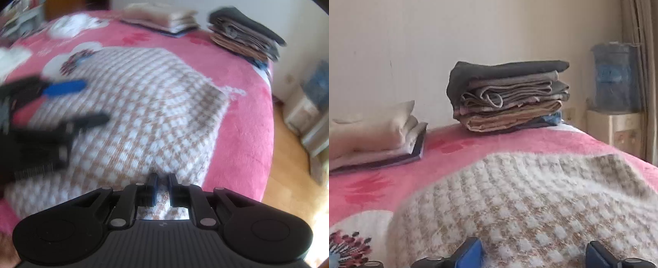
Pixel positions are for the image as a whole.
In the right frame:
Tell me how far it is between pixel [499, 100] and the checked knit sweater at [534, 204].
0.45 metres
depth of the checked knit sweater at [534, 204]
0.16 metres
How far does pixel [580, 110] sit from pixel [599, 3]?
0.67 metres
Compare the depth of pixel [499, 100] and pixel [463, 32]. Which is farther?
Pixel [463, 32]
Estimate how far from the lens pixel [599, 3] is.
1.50 metres
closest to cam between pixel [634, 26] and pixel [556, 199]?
Pixel [556, 199]
